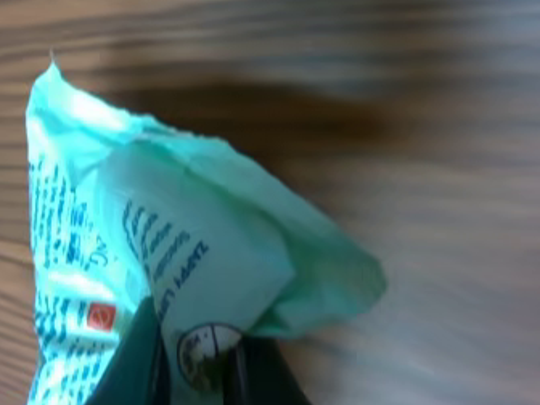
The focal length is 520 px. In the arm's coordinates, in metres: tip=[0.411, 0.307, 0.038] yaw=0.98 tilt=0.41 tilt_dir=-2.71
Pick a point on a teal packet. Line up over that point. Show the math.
Teal packet: pixel (167, 220)
Where the gripper would land: (196, 329)
Offset right in the picture ≈ -0.004 m
Offset up in the picture ≈ 0.021 m
Picture right, in the arm's axes = (cos(yaw), sin(yaw)) = (cos(0.98), sin(0.98)) = (0.557, 0.830)
Picture up, in the arm's axes = (-sin(yaw), cos(yaw)) = (-0.830, 0.557)
Move = offset right × picture right + offset up × picture up = -0.004 × (0.557, 0.830) + 0.021 × (-0.830, 0.557) = (-0.020, 0.008) m
Goal = tip + move = (0.411, 0.307) + (-0.020, 0.008) = (0.391, 0.315) m
Distance to move = √((-0.020)² + 0.008²) = 0.022 m
Lined up to begin with (within 0.02 m)? 0.022 ≥ 0.02, so no
